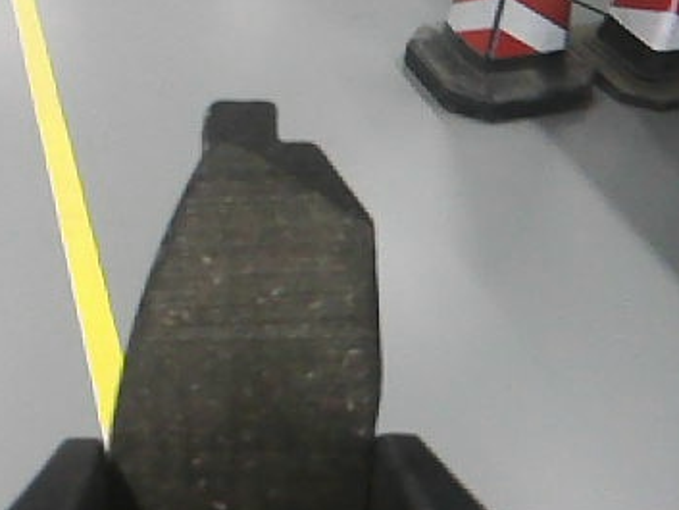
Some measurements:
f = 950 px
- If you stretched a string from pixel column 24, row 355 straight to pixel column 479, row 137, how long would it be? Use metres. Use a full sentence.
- Going straight from pixel column 24, row 355 to pixel column 479, row 137 covers 1.049 metres.
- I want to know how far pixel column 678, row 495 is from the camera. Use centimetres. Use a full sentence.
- The camera is separated from pixel column 678, row 495 by 136.5 centimetres.
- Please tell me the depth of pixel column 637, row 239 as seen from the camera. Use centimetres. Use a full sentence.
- The depth of pixel column 637, row 239 is 179.3 centimetres.
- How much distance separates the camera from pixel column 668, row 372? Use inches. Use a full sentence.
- The camera sees pixel column 668, row 372 at a depth of 60.9 inches.
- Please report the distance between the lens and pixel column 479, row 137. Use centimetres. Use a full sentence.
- Looking through the camera, pixel column 479, row 137 is about 201.2 centimetres away.
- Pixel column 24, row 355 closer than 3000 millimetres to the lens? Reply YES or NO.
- YES
